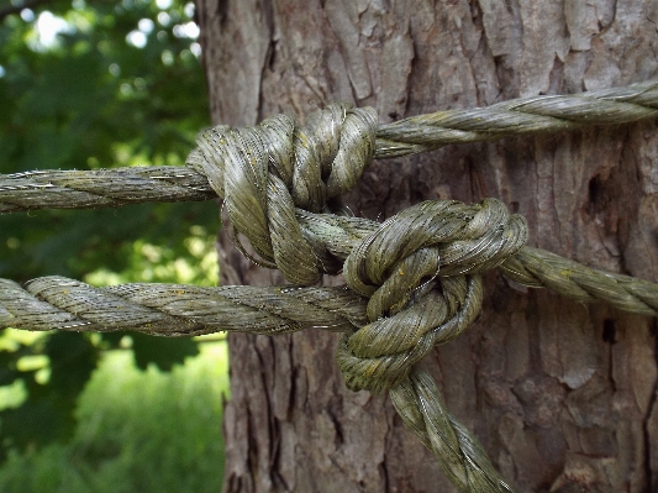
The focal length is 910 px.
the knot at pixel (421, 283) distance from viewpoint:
0.262 m
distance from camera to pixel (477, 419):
0.294 m
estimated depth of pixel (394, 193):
0.292 m
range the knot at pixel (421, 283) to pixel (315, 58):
0.092 m
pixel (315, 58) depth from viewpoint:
0.307 m
